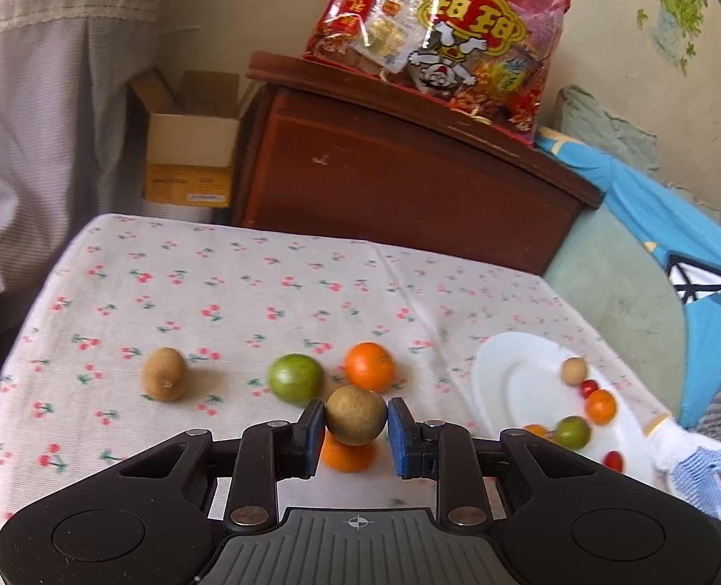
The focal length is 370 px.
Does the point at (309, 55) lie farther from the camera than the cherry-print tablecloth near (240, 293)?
yes
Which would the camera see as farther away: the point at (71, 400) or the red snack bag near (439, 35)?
the red snack bag near (439, 35)
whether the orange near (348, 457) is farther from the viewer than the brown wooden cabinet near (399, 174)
no
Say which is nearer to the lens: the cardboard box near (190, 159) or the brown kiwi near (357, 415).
the brown kiwi
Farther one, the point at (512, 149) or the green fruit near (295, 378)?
the point at (512, 149)
